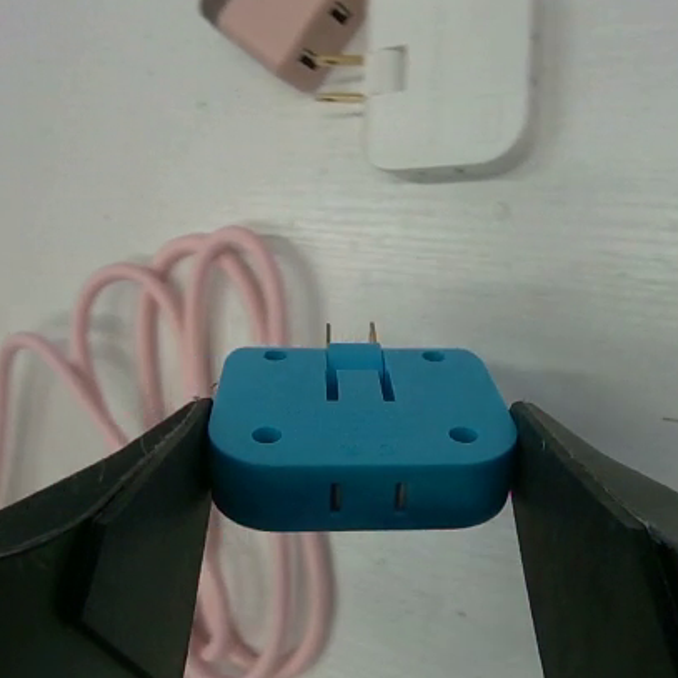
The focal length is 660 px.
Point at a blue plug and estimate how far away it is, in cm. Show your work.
Position in the image: (343, 435)
Opposite edges: (210, 439), (515, 433)
Span in the image = √((515 - 210)² + (439 - 433)²) = 305 px
Physical span ≈ 6.1 cm
Distance from the camera = focal length · physical span / span in the image = 660 · 6.1 / 305 = 13.2 cm
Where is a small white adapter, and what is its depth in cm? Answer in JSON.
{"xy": [447, 99], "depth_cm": 20.0}
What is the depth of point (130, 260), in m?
0.28
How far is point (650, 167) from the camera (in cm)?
18.9
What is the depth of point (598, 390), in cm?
19.6
